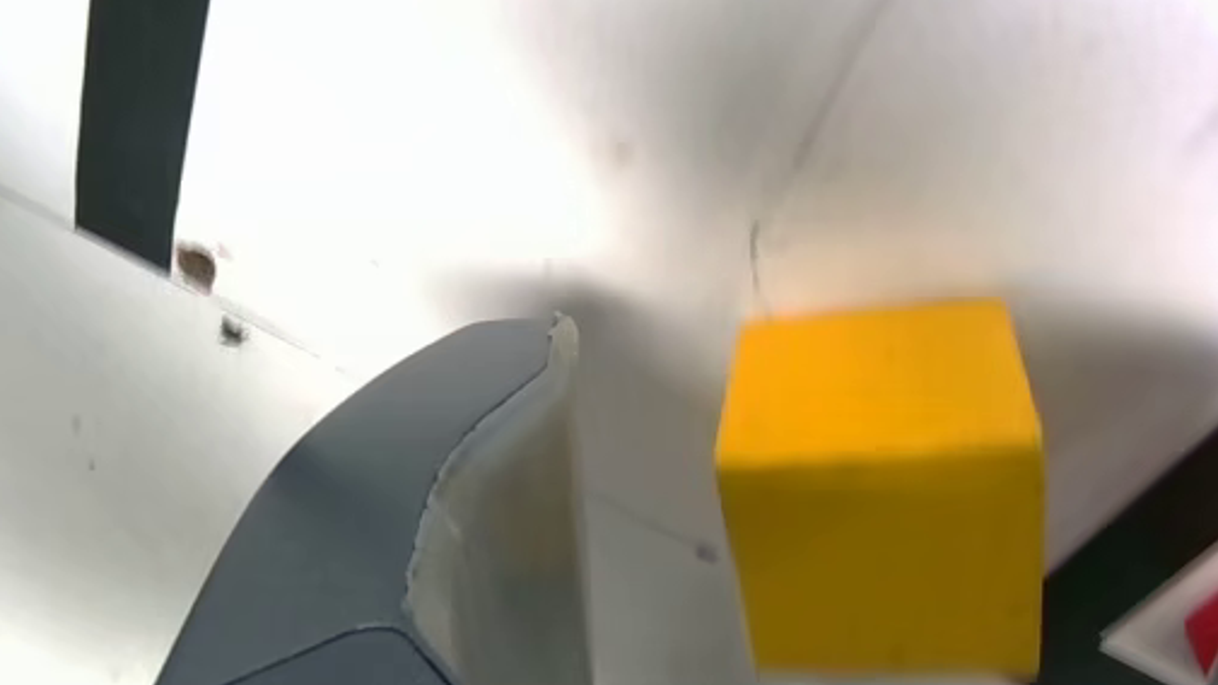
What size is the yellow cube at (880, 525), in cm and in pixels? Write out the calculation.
Actual size: about 5.3 cm
Edges: (880, 312), (880, 671)
Size in pixels = 671 - 312 = 359 px
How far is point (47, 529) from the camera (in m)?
0.23
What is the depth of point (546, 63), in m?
0.14
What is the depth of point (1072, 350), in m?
0.14
